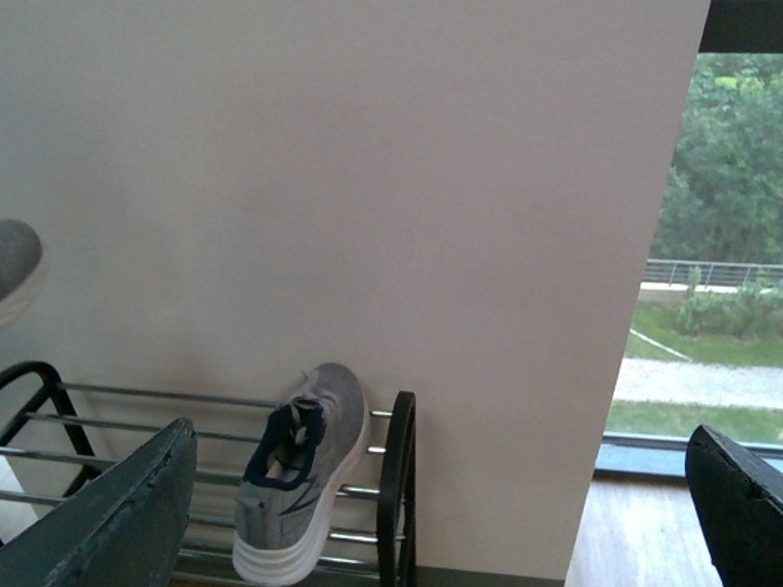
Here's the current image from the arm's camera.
The picture puts the grey sneaker located at x=312, y=442 at a depth of 55.8cm.
The length of the grey sneaker located at x=312, y=442 is about 23.1cm.
